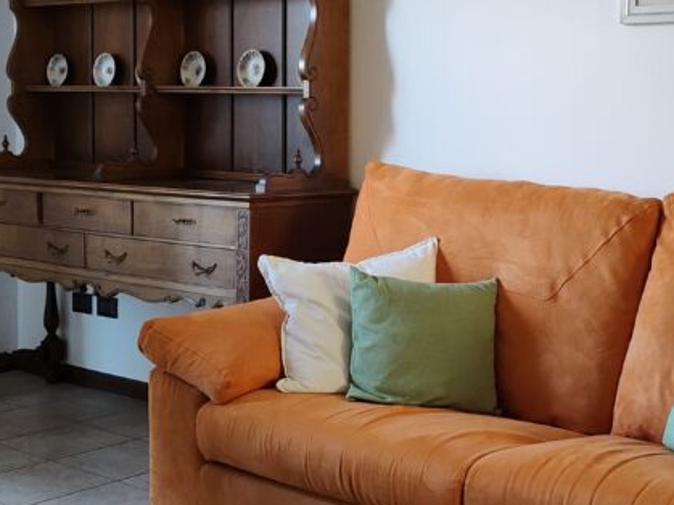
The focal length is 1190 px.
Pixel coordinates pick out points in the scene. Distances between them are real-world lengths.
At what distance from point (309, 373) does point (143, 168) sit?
158 centimetres

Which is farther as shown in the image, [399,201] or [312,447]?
[399,201]

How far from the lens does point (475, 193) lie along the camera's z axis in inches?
125

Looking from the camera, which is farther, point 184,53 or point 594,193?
point 184,53

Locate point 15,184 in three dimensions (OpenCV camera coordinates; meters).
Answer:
(-1.17, -0.25, 4.46)

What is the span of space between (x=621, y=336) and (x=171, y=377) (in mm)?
1110

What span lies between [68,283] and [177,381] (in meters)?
1.41

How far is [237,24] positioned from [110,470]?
5.16 feet

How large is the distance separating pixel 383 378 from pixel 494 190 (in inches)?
24.7

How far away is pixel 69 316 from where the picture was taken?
5039 millimetres

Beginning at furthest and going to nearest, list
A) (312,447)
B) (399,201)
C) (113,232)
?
(113,232), (399,201), (312,447)

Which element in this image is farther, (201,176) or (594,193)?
(201,176)

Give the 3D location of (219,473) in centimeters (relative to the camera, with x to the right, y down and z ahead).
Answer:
(-28, 53, 293)

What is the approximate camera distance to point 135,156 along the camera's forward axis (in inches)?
181

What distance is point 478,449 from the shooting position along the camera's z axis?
2475 millimetres

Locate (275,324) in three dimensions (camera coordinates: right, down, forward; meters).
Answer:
(-0.15, 0.18, 3.07)

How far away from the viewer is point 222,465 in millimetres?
2933

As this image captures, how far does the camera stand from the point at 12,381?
5.05m

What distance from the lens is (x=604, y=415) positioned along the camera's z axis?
2.80 metres

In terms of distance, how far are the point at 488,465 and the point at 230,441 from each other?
28.3 inches

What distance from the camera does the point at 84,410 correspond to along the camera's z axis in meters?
4.58

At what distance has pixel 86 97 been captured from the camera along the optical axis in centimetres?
487

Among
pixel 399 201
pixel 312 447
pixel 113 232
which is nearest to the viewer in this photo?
pixel 312 447
